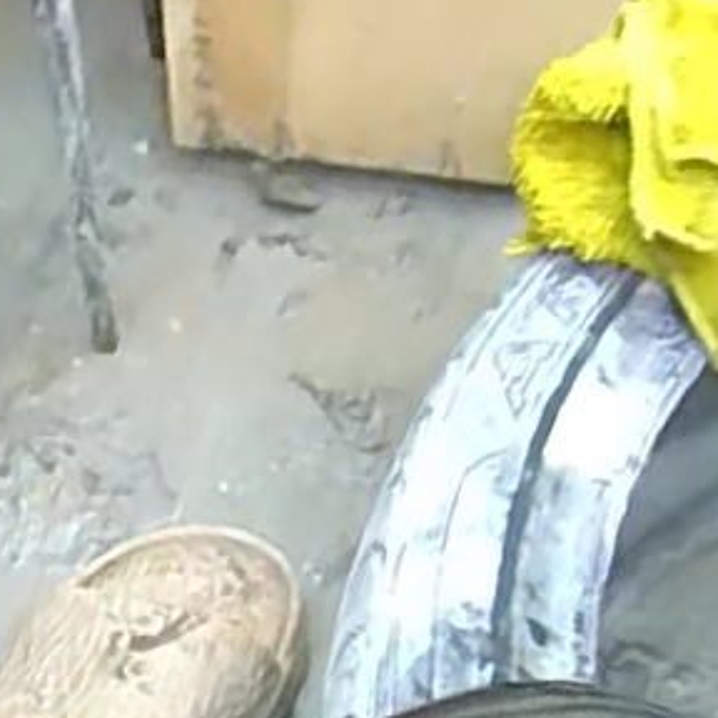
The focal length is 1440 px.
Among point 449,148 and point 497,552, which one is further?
point 449,148

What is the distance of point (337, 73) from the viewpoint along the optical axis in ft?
2.514

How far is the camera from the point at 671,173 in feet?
1.478

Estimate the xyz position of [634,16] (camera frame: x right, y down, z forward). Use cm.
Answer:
(9.3, -11.6, 51.2)

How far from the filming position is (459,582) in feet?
1.344

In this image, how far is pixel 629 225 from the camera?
1.576 ft

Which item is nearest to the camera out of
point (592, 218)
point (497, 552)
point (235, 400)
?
point (497, 552)

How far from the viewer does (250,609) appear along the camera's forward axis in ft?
2.075

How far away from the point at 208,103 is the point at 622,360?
1.292 ft

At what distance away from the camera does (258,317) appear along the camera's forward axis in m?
0.771

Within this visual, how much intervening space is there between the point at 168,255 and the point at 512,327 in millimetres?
360

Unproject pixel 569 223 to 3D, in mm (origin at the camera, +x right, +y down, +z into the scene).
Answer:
(68, -44, 482)

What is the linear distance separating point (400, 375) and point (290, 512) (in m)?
0.099

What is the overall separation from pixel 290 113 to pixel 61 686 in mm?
355

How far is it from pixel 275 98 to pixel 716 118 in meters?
0.363

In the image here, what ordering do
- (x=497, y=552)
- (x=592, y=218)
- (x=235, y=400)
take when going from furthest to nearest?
(x=235, y=400) > (x=592, y=218) > (x=497, y=552)

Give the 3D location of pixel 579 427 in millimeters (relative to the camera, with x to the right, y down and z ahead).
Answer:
(67, 22, 448)

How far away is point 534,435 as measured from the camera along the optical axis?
0.441m

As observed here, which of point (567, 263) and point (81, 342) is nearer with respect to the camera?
point (567, 263)

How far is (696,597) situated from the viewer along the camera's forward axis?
2.145 feet

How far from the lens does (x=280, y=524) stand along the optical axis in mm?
685

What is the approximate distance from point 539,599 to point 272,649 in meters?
0.213
